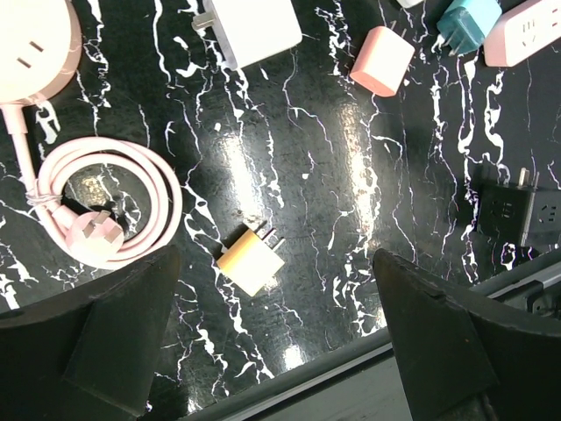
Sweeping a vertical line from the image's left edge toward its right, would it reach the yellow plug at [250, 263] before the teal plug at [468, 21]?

yes

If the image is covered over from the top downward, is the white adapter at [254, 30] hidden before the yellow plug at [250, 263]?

yes

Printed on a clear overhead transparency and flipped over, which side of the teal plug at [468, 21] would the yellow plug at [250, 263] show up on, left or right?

right

